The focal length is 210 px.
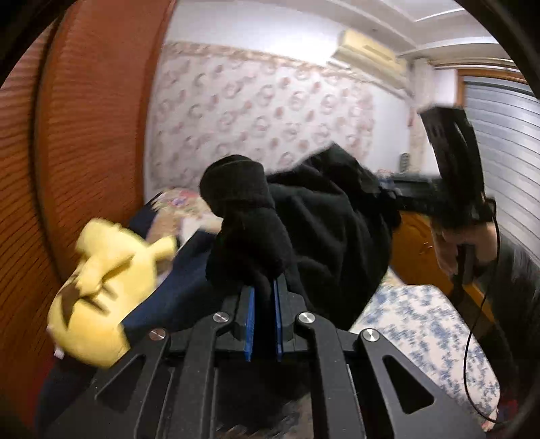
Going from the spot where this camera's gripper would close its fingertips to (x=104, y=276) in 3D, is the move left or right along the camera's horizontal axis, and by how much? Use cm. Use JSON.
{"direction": "left", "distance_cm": 34.8}

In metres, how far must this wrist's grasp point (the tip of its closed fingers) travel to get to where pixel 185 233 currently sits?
0.820

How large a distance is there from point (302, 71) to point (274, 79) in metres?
0.287

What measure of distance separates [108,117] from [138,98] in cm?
25.8

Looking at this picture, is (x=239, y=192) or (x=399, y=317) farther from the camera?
(x=399, y=317)

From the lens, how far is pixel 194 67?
1368mm

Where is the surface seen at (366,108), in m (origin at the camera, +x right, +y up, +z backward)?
(1.007, 1.191, -1.672)

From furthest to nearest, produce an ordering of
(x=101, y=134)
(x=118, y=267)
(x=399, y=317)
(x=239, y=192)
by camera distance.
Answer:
(x=101, y=134)
(x=118, y=267)
(x=399, y=317)
(x=239, y=192)

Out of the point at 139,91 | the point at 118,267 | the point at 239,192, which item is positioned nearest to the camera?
the point at 239,192

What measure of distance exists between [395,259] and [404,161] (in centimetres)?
113.2

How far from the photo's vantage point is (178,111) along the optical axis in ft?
5.073

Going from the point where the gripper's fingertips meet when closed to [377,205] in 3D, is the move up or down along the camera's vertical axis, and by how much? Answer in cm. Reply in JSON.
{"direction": "up", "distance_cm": 5.7}

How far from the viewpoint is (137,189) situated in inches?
37.45

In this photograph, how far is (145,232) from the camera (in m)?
0.775

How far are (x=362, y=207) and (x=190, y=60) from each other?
1999 millimetres

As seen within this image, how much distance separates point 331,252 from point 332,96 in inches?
78.90

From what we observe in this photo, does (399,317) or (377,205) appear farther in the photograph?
(399,317)

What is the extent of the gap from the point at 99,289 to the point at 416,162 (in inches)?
94.47

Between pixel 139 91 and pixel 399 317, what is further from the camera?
pixel 139 91

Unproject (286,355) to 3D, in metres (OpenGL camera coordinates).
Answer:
(0.008, -0.048, -0.068)

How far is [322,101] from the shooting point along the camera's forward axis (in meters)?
1.637

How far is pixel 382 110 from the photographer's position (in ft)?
5.540

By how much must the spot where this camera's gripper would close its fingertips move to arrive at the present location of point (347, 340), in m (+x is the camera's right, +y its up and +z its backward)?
(0.033, -0.010, 0.059)

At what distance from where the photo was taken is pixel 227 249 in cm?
11.9

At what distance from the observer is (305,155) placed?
1865mm

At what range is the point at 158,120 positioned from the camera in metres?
1.553

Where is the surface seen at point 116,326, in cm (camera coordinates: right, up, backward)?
(-28.6, -18.9, -29.2)
